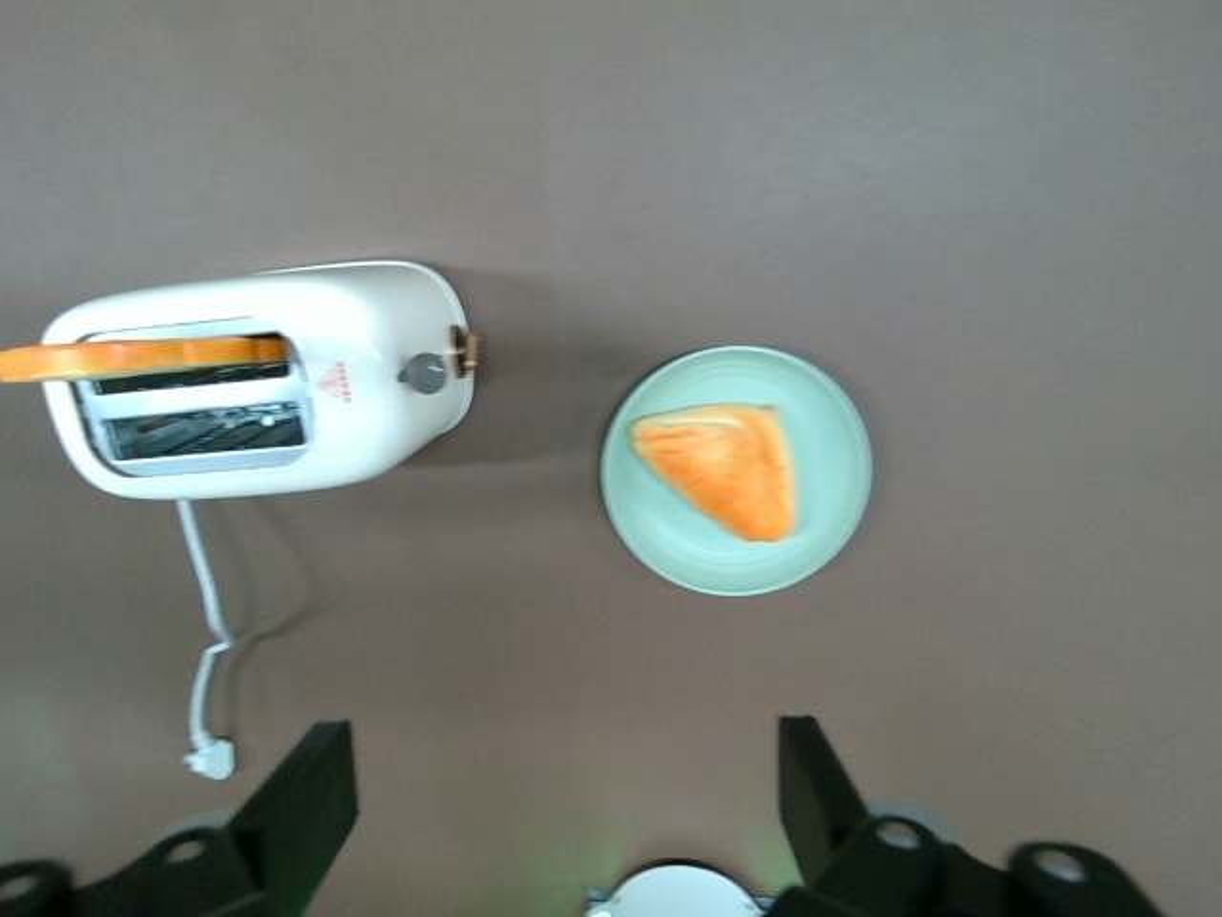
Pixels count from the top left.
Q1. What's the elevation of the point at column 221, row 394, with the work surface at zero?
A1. 15.6 cm.

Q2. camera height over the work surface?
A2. 56.6 cm.

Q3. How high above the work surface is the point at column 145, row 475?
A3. 15.7 cm.

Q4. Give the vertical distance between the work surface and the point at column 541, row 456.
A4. 0.0 cm.

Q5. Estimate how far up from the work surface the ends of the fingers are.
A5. 43.3 cm.

